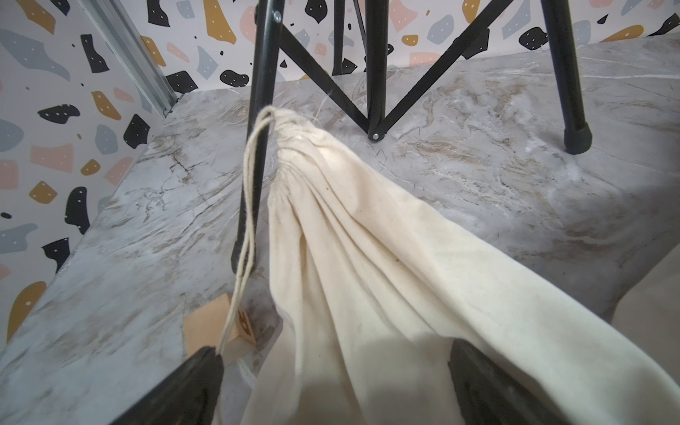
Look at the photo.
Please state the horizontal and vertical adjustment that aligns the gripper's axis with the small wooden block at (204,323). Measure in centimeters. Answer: Left: 8.1 cm; down: 3.2 cm
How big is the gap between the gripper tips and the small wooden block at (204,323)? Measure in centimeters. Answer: Approx. 9.7 cm
